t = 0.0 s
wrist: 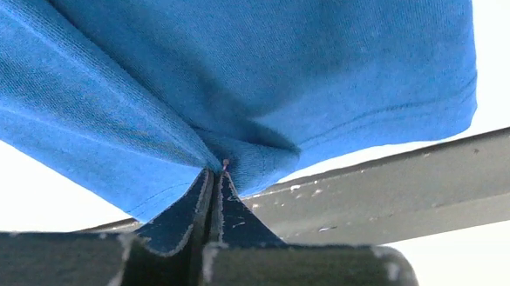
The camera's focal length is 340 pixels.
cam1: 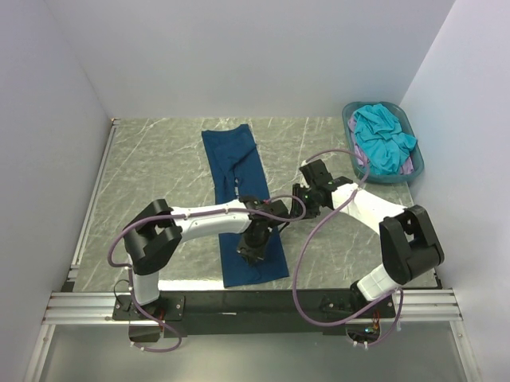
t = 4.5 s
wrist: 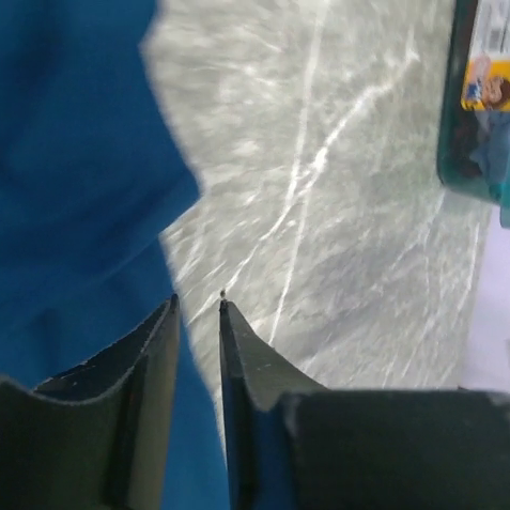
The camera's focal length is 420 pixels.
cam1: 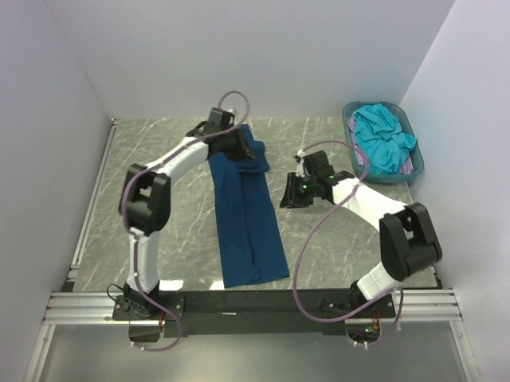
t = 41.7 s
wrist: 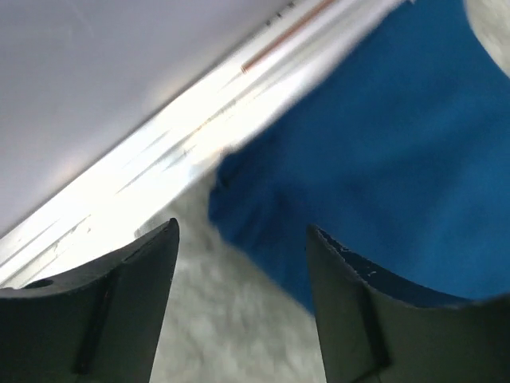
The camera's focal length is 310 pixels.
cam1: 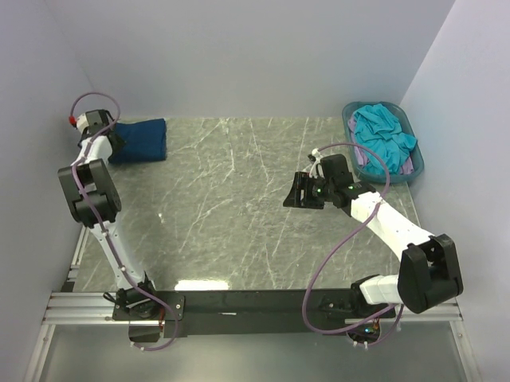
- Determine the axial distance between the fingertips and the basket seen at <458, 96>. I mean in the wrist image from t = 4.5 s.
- 29.4 cm
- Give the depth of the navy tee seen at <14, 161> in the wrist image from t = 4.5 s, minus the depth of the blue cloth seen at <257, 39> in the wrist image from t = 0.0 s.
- 5.4 cm
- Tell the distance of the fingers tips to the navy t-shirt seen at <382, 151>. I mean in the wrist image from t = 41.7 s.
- 12.0 cm
